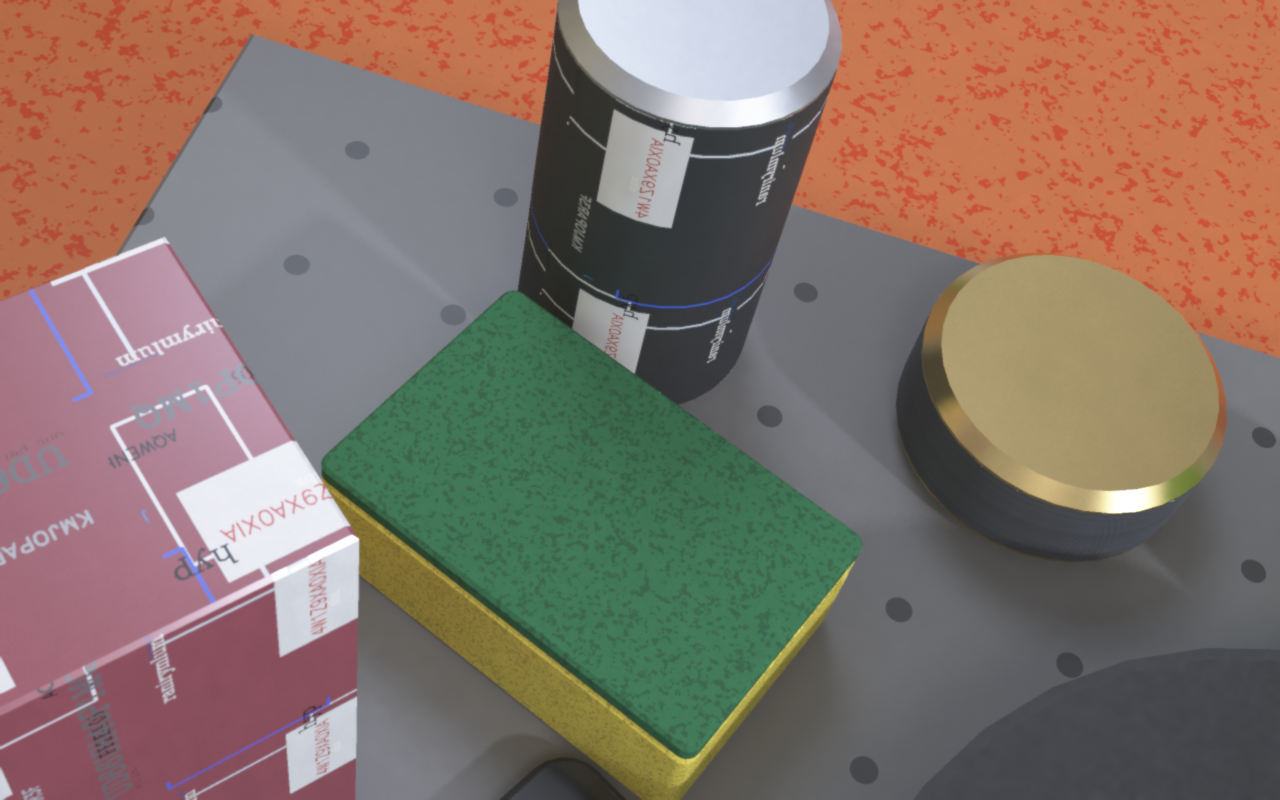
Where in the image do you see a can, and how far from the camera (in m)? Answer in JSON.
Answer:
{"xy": [1059, 407], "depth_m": 0.444}

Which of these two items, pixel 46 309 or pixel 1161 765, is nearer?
pixel 46 309

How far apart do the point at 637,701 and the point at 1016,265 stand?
0.176 metres

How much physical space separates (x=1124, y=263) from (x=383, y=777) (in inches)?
42.10

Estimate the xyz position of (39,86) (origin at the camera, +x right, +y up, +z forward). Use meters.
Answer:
(-0.459, 0.240, 1.287)

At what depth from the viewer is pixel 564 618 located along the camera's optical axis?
0.383 meters

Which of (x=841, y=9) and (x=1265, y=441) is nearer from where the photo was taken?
(x=1265, y=441)

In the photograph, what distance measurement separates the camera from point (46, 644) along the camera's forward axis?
23.8cm

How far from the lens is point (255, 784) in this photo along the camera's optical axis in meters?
0.308

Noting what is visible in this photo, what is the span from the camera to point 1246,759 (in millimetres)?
411

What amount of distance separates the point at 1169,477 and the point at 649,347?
0.456 ft

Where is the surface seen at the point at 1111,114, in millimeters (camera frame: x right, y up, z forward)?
(404, 245, 1441)

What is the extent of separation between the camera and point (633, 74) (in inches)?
14.45

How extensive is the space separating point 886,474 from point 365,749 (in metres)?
0.162

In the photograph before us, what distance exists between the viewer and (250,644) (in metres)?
0.262

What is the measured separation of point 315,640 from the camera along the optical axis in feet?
0.901

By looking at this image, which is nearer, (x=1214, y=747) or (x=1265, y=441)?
(x=1214, y=747)

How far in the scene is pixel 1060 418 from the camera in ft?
1.449
